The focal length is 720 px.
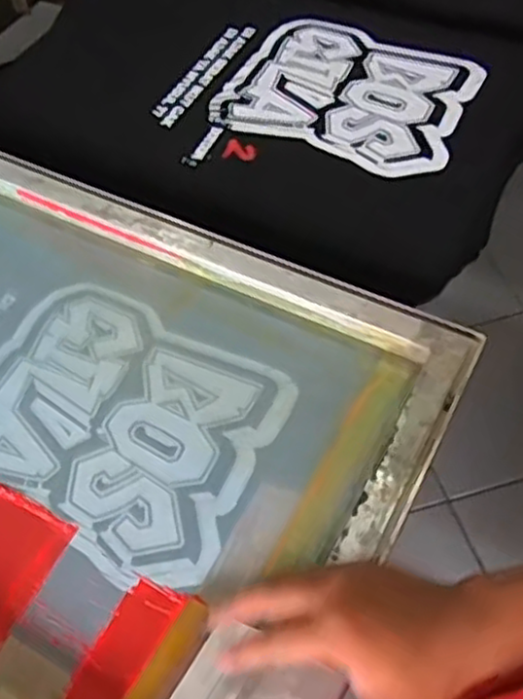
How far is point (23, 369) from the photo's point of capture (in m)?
0.63

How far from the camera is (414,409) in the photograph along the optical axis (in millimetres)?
569

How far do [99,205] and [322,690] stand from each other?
49.1 centimetres

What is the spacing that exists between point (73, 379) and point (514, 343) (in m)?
1.41

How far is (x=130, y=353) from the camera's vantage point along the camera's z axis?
64.0cm

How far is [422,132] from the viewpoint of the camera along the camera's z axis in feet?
2.61

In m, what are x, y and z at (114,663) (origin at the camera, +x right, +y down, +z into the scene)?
(-0.103, 0.219, 0.487)

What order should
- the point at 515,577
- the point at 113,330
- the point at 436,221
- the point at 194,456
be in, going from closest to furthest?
1. the point at 515,577
2. the point at 194,456
3. the point at 113,330
4. the point at 436,221

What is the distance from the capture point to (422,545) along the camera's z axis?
1.39 meters

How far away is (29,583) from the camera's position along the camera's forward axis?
515 millimetres

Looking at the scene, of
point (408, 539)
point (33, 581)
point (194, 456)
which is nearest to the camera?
point (33, 581)

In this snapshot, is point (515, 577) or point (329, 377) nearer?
point (515, 577)

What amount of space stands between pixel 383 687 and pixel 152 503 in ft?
0.78

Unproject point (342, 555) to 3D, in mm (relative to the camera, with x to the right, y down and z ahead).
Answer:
(56, 145, 505)

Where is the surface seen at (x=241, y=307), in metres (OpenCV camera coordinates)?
(-0.019, -0.039, 0.672)

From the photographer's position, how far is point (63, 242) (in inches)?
28.15

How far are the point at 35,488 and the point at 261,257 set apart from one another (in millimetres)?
287

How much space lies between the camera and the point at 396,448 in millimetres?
553

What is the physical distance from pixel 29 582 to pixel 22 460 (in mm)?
103

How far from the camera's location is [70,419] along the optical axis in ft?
1.96

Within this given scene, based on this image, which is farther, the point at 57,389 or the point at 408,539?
the point at 408,539

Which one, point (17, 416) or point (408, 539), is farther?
point (408, 539)

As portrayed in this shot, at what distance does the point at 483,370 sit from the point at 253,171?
1.22 m
